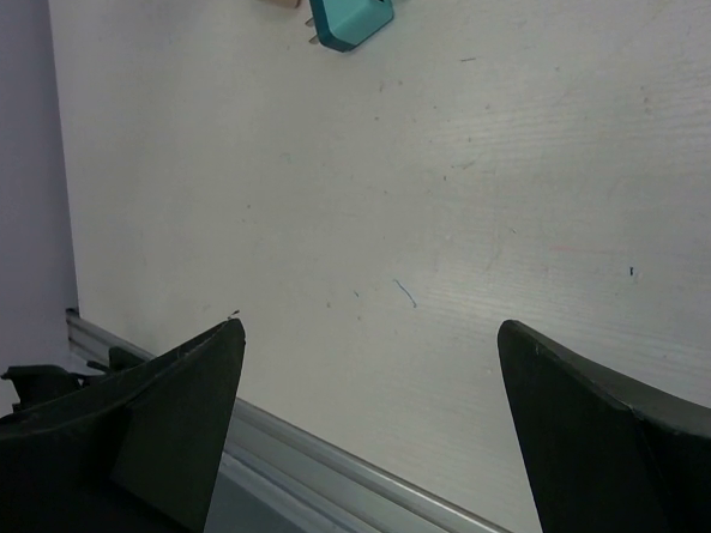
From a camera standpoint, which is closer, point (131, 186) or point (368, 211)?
point (368, 211)

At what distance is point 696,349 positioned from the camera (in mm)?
199

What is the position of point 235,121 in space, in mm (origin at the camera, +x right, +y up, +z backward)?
(-104, 127, -416)

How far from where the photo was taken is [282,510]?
432mm

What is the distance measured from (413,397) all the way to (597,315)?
0.135 metres

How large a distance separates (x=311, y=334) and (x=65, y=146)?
58.8 cm

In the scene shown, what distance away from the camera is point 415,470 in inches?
12.59

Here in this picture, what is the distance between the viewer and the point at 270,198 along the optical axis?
39.4cm

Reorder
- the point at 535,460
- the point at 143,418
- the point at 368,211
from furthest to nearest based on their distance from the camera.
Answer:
1. the point at 368,211
2. the point at 535,460
3. the point at 143,418

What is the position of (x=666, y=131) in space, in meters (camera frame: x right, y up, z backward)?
(0.135, 0.059, -0.198)

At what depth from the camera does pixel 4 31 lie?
2.286 ft

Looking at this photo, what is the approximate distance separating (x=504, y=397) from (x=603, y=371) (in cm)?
18.3

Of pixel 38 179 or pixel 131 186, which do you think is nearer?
pixel 131 186

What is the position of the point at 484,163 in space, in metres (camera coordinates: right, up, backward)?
(0.072, 0.057, -0.259)

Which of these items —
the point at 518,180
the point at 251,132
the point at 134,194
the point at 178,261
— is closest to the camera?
the point at 518,180

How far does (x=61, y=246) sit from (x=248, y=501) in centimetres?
54.4

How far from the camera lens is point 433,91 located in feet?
0.907

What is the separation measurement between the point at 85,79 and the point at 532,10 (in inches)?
24.59

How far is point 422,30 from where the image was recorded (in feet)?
0.906

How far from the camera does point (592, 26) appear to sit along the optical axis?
0.699 ft

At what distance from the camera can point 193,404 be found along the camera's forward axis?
0.108 m

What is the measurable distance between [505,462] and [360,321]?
13.2 cm

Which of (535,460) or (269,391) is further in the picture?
(269,391)
